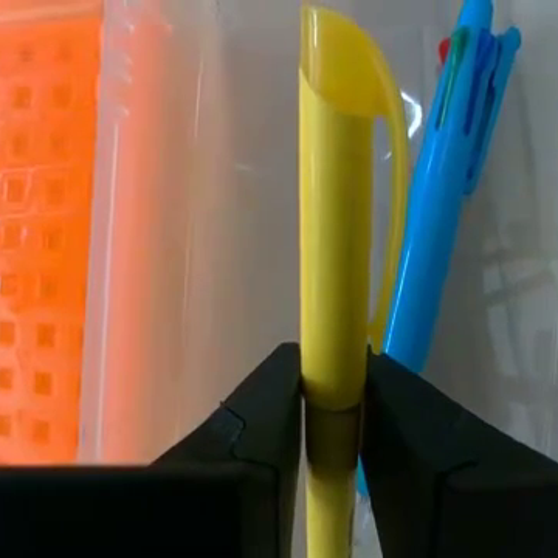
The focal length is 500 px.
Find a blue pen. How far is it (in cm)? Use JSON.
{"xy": [447, 203], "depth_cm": 13.3}
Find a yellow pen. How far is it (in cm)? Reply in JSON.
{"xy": [334, 233], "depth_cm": 7.5}
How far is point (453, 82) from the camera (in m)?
0.133
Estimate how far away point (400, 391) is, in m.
0.081
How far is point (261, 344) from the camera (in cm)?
15.8
